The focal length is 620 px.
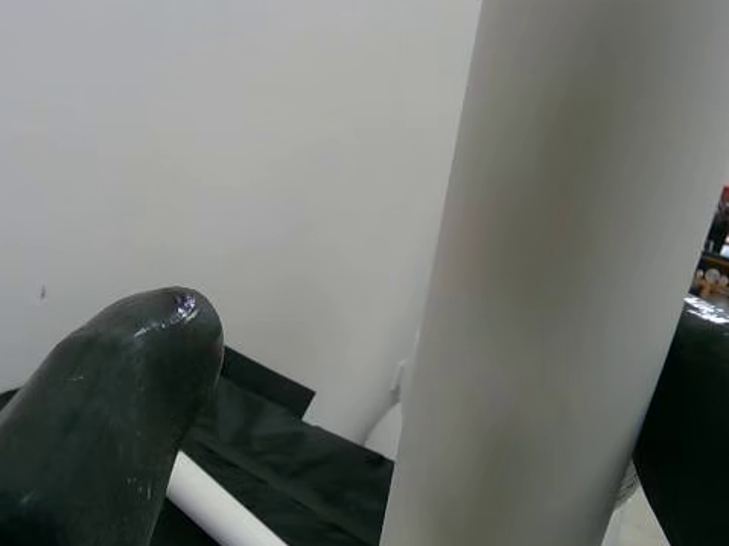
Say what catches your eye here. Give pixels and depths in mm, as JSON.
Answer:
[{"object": "leg", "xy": [569, 286], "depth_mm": 68}]

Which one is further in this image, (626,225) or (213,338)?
(213,338)

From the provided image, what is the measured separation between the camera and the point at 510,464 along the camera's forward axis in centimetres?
7.5

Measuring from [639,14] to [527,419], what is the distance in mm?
45

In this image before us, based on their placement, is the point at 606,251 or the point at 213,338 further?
the point at 213,338

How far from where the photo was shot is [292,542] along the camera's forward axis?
49.0cm

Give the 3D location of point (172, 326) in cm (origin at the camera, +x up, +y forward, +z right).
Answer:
(-0.7, 8.1, -2.5)

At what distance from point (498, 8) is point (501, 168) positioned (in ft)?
0.059

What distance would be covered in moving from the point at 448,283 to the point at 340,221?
2.426 ft

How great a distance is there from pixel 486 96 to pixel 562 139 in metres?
0.011

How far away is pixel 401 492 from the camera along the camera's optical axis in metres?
0.087

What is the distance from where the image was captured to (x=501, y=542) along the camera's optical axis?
0.078m

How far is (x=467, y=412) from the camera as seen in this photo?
2.99 inches

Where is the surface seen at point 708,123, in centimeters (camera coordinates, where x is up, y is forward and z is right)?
(1.5, 6.5, 3.6)

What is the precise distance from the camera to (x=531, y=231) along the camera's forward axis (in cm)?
6.8

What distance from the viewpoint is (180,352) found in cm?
8.1

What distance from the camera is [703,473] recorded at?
74mm
